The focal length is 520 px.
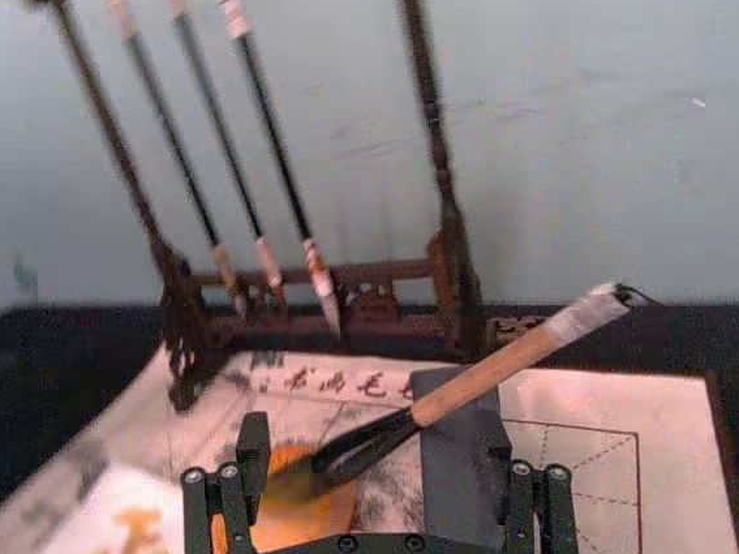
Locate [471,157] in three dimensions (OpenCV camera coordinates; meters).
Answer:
(0.083, -0.098, 0.420)

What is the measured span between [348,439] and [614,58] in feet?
0.99

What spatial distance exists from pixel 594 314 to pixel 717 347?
20.8 cm

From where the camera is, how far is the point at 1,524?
383mm

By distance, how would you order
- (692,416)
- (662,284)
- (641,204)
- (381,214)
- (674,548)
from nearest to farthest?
(674,548), (692,416), (641,204), (662,284), (381,214)

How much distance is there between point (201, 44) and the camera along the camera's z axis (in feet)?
1.51

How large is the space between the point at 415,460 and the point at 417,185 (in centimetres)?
23.1

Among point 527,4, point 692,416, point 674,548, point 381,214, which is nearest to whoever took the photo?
point 674,548

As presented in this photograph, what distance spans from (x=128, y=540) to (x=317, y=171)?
332 mm

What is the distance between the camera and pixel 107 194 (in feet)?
2.03

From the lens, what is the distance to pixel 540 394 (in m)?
0.36

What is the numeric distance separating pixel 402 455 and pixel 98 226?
525 millimetres

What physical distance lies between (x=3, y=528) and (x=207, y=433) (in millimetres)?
163

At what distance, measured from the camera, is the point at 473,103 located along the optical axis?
39.7cm

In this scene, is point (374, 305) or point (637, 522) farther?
point (374, 305)

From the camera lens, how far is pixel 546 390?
0.36 meters

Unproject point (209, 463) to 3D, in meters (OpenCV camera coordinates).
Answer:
(-0.123, 0.142, 0.389)

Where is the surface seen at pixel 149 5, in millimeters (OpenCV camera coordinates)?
(-204, -251, 457)

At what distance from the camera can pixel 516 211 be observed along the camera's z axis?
430 millimetres

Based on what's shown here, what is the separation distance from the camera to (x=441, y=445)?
0.859ft

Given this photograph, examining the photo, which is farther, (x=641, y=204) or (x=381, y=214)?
(x=381, y=214)

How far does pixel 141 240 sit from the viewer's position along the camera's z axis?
2.086 ft
